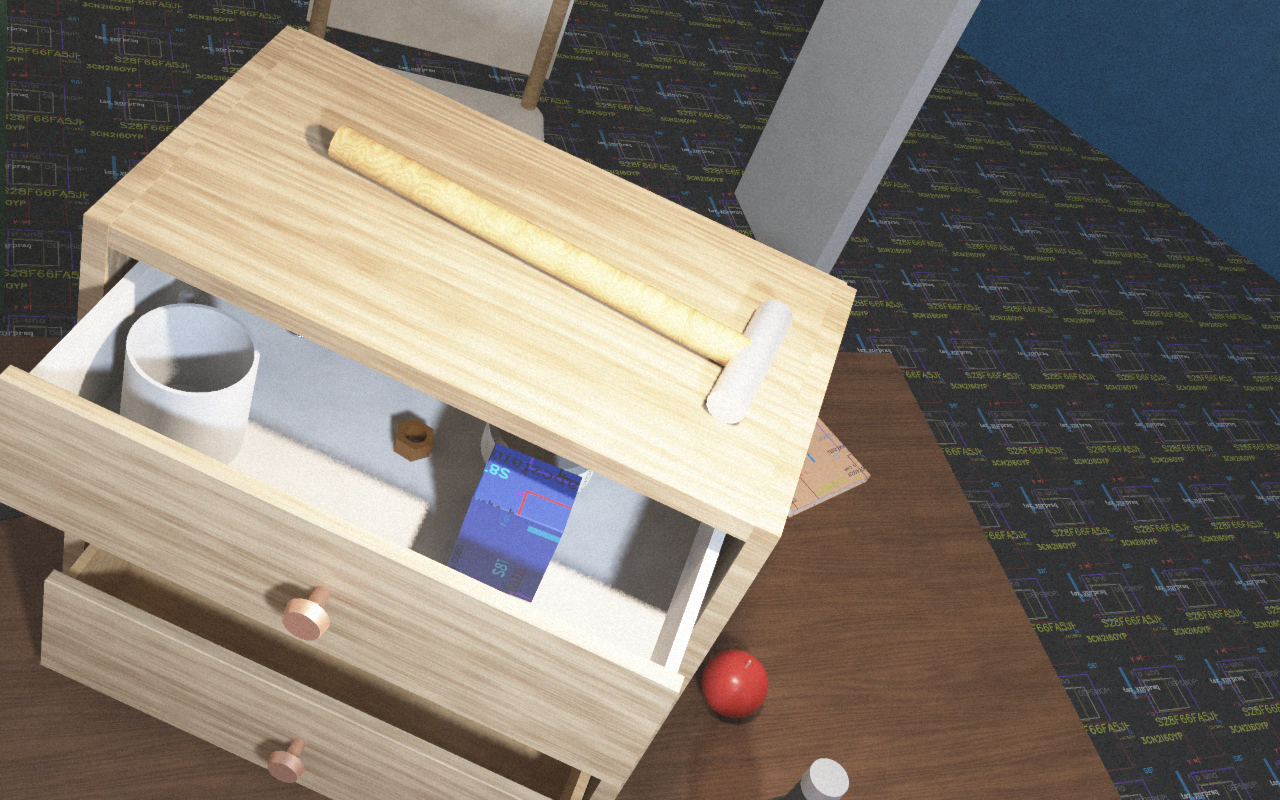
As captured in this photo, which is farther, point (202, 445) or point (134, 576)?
point (134, 576)

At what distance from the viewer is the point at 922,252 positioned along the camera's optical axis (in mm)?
3458

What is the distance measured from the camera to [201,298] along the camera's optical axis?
105.4 centimetres

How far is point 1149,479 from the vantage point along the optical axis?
3142 millimetres

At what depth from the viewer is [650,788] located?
123.5cm

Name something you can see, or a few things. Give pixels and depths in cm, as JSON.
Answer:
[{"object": "mug", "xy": [195, 364], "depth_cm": 97.6}, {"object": "hammer", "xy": [585, 272], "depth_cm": 97.0}]

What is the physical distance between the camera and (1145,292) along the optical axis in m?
3.654

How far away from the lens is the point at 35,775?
1.076 meters

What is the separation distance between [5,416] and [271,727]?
352 millimetres

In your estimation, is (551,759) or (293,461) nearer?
(293,461)

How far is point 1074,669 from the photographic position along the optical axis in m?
2.684

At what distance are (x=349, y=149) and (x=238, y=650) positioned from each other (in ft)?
1.459

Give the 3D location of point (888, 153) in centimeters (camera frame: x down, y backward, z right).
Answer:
(-48.8, -283.8, 49.2)

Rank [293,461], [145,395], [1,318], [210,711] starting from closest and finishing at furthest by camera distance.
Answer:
[145,395], [293,461], [210,711], [1,318]

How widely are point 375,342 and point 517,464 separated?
122 mm

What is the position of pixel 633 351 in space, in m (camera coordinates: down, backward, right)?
(-0.033, -0.963, -0.004)

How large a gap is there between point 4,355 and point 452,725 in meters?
0.550

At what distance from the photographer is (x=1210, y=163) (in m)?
3.899
